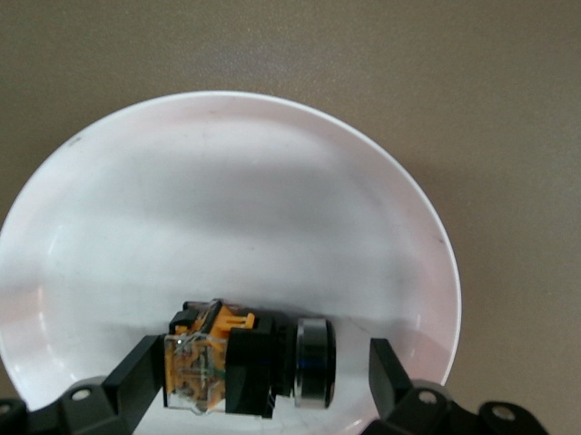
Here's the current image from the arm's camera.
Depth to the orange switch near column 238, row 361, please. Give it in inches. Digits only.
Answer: 5.2
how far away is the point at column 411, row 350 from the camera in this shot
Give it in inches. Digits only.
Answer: 6.2
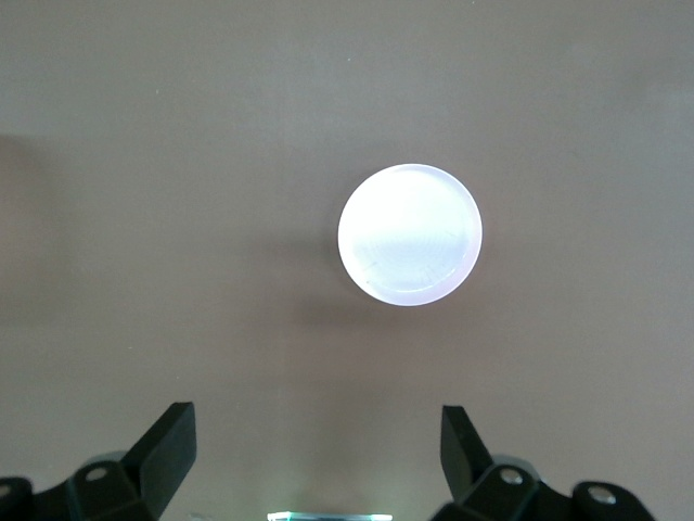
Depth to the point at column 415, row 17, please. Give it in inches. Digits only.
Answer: 19.7
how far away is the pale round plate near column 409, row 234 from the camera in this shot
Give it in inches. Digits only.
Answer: 21.9
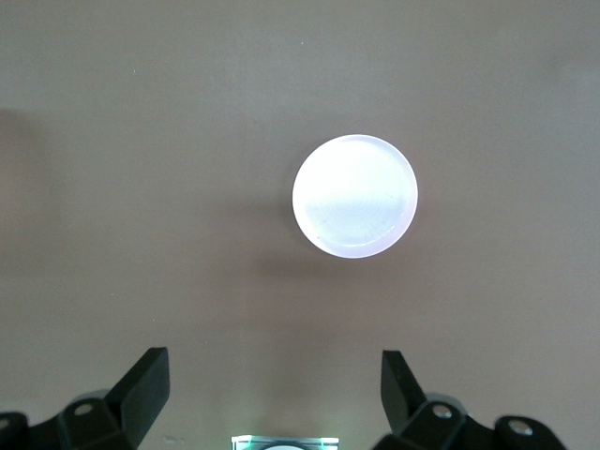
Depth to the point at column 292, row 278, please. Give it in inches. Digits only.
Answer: 23.1
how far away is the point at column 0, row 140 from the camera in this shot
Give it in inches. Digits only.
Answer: 21.2
